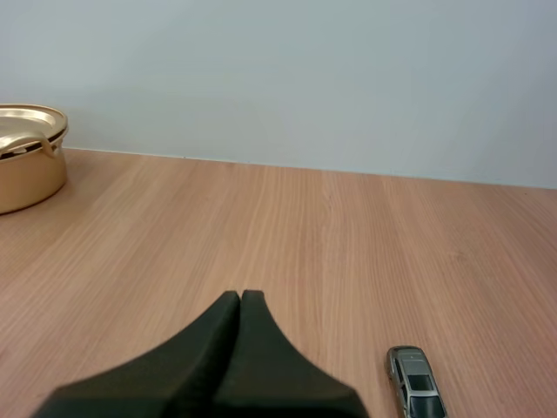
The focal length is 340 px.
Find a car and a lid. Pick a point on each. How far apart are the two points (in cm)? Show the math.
Car: at (409, 369), depth ≈ 21.7 cm
Lid: at (18, 117), depth ≈ 39.8 cm
Difference in the image plane ≈ 45.0 cm
Depth difference = 39.8 - 21.7 = 18.1 cm
Straight-line distance = sqrt(difference in the image plane^2 + depth difference^2) = sqrt(45.0^2 + 18.1^2) = 48.5 cm
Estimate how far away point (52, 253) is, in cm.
31.7
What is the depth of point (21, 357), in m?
0.23
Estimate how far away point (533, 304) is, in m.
0.29
